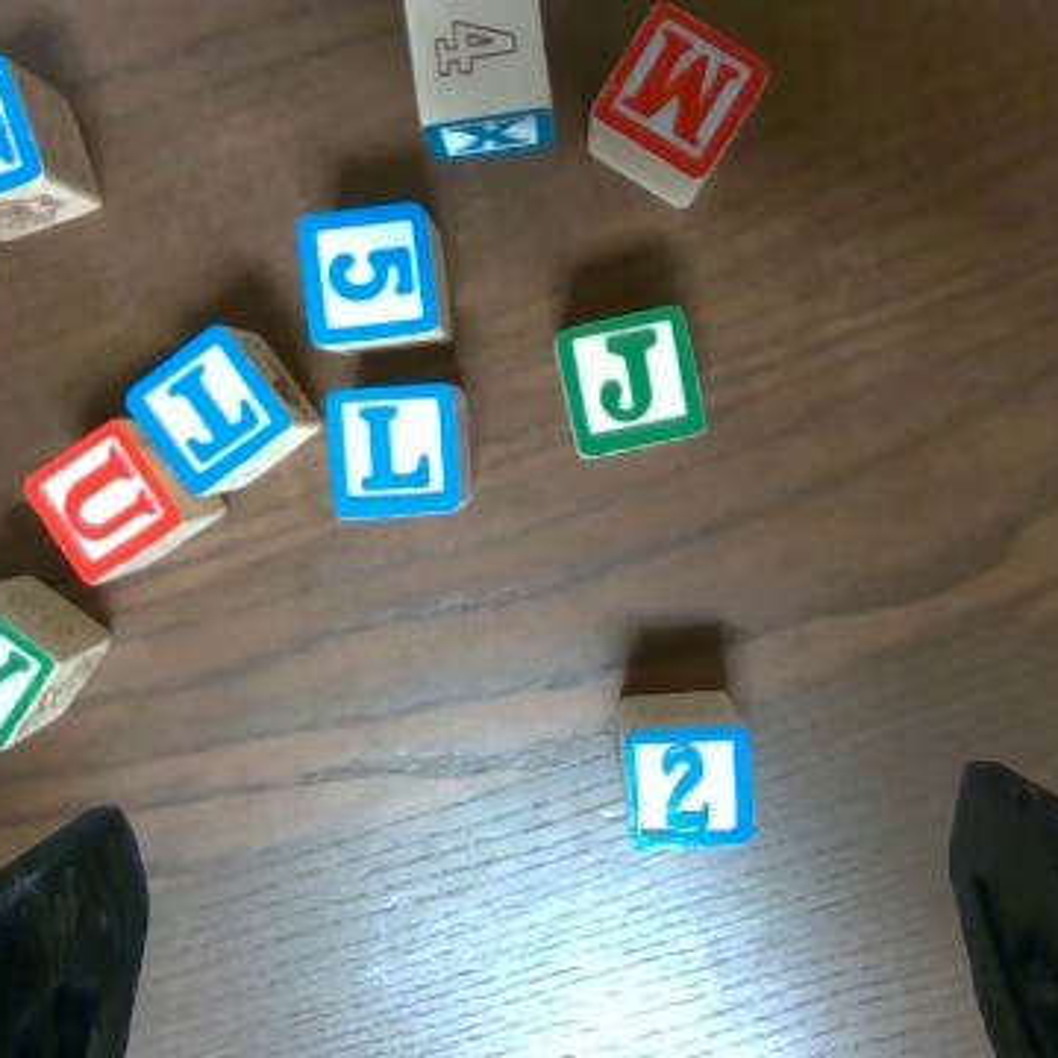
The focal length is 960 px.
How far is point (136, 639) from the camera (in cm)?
26.1
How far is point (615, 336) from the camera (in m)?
0.217
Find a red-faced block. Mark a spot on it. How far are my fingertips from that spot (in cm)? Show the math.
Where the fingertips would meet: pixel (517, 874), depth: about 9.5 cm
Red-faced block: pixel (113, 504), depth: about 22.6 cm
Ahead = object depth - fingertip depth = 22.6 - 9.5 = 13.1 cm
Right of the fingertips: about -9.6 cm
Down from the fingertips: about -4.0 cm
Distance = sqrt(ahead^2 + right^2 + down^2) = sqrt(13.1^2 + (-9.6)^2 + (-4.0)^2) = 16.7 cm
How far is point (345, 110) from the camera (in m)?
0.244
